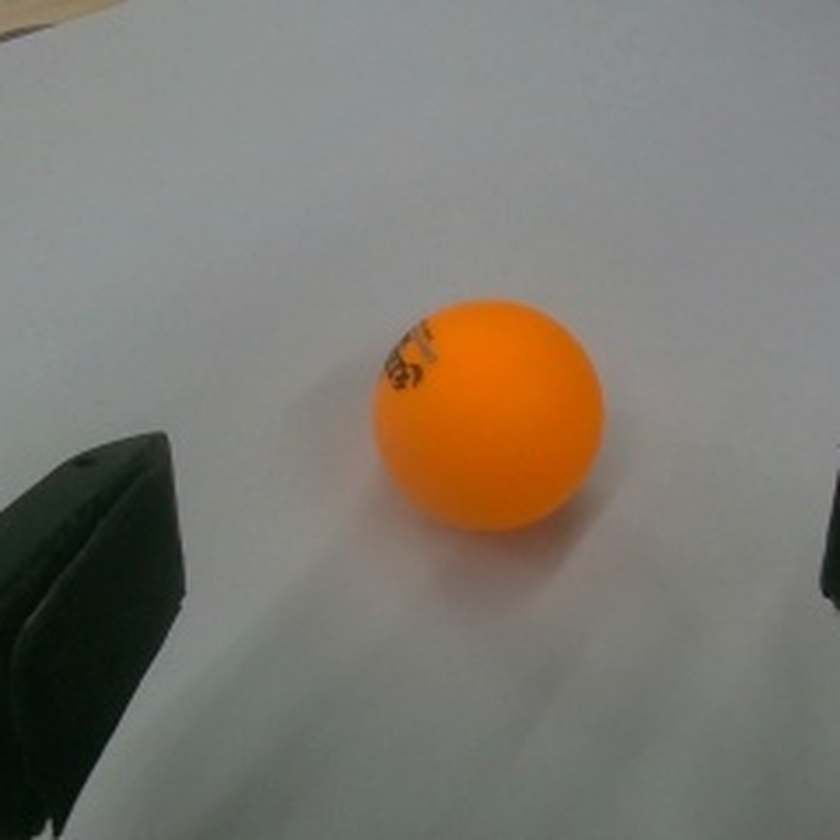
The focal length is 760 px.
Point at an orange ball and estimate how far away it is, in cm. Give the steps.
Pixel: (488, 414)
Edge pixels: (490, 302), (490, 533)
Size in the image = 533 − 302 = 231 px
Real size ≈ 3.9 cm
Distance = focal length × real size / size in the image = 760 × 3.9 / 231 = 12.8 cm
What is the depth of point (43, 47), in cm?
22.4
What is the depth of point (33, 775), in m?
0.063
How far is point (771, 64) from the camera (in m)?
0.259
